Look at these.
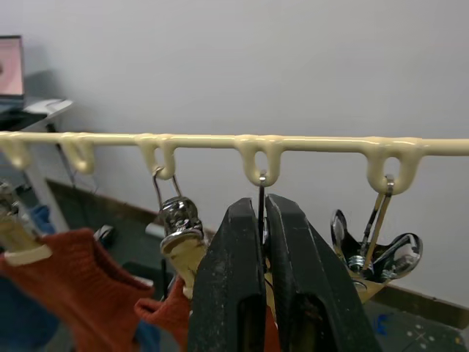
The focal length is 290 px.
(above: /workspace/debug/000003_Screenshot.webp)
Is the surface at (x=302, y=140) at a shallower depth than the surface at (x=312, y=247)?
No
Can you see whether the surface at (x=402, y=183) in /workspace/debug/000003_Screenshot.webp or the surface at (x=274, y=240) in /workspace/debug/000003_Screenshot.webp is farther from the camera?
The surface at (x=402, y=183) in /workspace/debug/000003_Screenshot.webp
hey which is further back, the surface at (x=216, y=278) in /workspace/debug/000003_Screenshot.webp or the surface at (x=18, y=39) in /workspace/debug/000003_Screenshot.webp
The surface at (x=18, y=39) in /workspace/debug/000003_Screenshot.webp
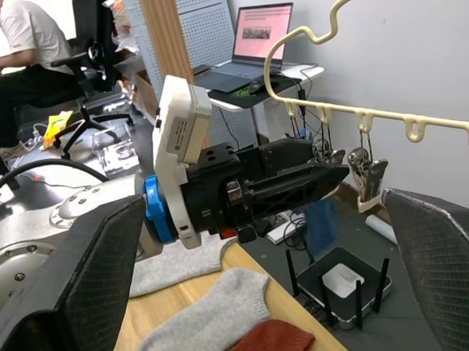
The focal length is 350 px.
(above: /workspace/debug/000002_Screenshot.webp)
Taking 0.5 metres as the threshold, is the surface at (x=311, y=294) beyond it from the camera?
Yes
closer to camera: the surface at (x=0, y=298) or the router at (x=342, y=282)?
The surface at (x=0, y=298)
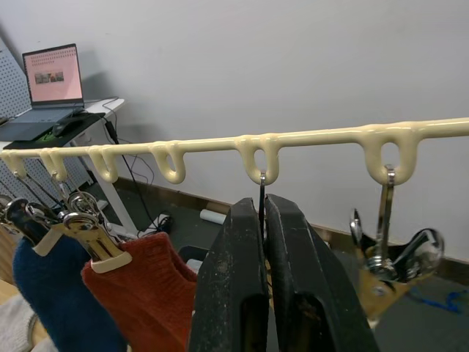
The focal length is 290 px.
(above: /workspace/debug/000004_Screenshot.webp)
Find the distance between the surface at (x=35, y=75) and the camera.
Around 1.035 metres
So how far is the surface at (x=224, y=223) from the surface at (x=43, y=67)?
Around 1.227 metres
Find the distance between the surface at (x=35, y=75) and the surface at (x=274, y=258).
Around 1.273 metres
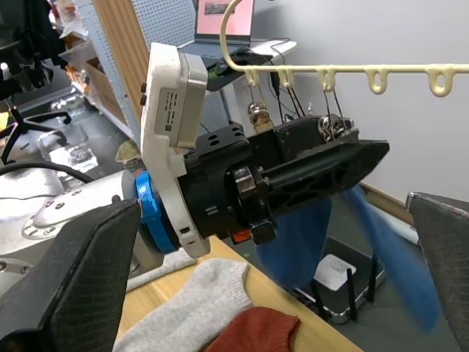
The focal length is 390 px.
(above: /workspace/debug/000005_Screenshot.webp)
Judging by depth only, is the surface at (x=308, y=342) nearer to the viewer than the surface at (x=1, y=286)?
No
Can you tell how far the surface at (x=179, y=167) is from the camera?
Around 0.198 metres
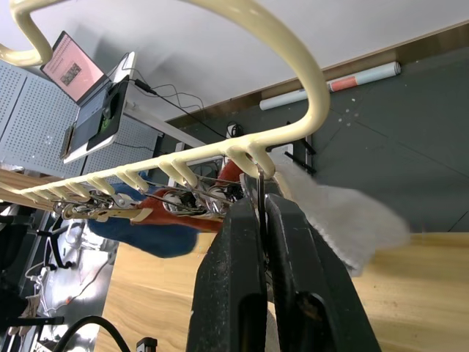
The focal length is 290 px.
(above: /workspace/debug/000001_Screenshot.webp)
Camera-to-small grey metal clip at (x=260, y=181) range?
Around 0.104 metres
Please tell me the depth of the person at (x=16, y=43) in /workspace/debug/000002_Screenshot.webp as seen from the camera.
Around 1.992 metres
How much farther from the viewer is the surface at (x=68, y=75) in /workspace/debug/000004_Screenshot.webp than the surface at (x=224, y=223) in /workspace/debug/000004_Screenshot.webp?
Around 0.921 metres
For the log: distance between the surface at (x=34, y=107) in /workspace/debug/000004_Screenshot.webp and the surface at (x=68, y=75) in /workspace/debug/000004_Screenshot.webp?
Around 0.216 metres
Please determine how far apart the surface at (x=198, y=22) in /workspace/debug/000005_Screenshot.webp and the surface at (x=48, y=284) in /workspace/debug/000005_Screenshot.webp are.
Around 1.543 metres
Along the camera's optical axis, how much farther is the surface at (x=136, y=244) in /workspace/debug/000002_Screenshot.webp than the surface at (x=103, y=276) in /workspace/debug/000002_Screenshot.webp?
Around 0.026 metres
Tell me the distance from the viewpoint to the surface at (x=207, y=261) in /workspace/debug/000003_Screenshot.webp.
Around 0.070 metres
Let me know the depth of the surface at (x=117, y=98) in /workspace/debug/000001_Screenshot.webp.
Around 1.053 metres
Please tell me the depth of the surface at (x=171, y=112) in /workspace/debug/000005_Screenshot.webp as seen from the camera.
Around 0.185 metres
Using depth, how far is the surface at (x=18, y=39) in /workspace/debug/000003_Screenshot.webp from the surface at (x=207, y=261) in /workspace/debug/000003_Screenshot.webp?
Around 1.184 metres
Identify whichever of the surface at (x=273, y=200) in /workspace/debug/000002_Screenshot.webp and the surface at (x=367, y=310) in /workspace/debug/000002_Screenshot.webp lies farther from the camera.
The surface at (x=367, y=310) in /workspace/debug/000002_Screenshot.webp
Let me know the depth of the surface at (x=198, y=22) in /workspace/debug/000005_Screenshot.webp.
Around 1.479 metres
